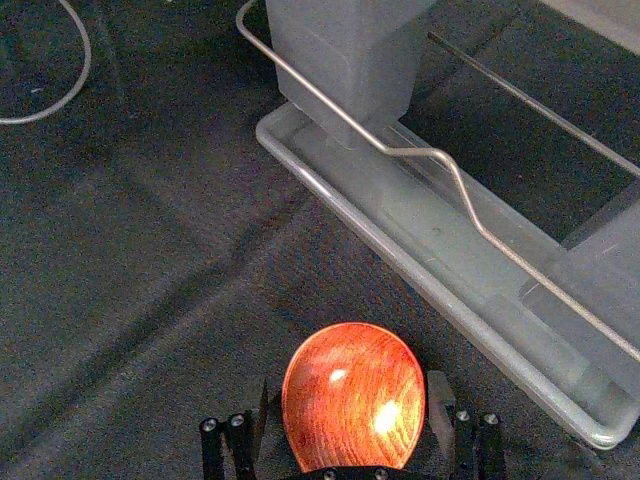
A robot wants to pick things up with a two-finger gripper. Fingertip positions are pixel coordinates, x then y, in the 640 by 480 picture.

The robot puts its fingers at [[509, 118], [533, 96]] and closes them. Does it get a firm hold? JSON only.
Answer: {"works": true}

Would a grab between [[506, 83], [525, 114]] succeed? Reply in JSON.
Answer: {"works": false, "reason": "too_narrow"}

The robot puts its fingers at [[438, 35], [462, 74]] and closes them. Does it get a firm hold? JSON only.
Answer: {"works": false, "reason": "slips"}

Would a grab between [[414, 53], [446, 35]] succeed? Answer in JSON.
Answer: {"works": true}

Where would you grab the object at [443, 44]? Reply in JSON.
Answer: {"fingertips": [[429, 66], [459, 42]]}

